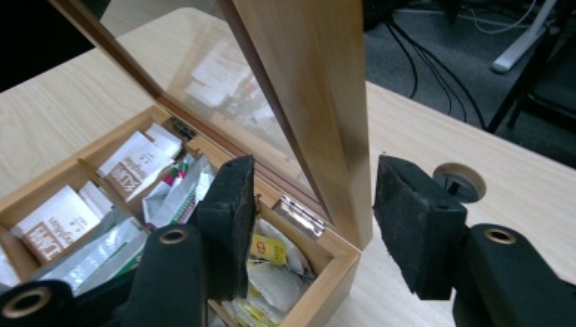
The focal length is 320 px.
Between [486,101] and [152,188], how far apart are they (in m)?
1.44

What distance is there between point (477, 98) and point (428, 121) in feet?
3.82

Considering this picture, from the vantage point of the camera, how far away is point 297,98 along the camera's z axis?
0.09m

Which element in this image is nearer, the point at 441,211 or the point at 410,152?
the point at 441,211

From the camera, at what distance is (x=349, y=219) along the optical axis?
166 millimetres

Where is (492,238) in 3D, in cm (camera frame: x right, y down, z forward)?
(4.1, 1.5, 6.5)

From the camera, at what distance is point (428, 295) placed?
0.08m

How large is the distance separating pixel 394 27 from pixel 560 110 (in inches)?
45.34

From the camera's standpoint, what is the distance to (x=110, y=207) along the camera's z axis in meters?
0.26

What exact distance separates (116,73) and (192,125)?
272mm

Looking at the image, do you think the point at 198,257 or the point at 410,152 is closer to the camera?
the point at 198,257

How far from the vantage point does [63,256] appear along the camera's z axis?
0.671 feet

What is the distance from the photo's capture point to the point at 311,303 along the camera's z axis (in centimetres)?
18.4

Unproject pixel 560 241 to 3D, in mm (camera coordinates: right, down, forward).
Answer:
(236, 67, 278)

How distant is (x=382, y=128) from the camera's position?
0.37 metres

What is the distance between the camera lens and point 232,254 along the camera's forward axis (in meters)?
0.07

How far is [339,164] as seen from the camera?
10.1 centimetres

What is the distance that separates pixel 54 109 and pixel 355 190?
1.490 feet

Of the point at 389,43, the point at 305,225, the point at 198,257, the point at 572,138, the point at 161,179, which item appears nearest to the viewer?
the point at 198,257

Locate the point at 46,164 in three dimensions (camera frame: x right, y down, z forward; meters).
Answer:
(-0.273, 0.001, 0.362)

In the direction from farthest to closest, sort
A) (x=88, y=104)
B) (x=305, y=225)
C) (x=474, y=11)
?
(x=474, y=11) → (x=88, y=104) → (x=305, y=225)

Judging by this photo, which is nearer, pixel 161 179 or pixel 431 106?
pixel 161 179

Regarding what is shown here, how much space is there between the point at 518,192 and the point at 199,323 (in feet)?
1.16
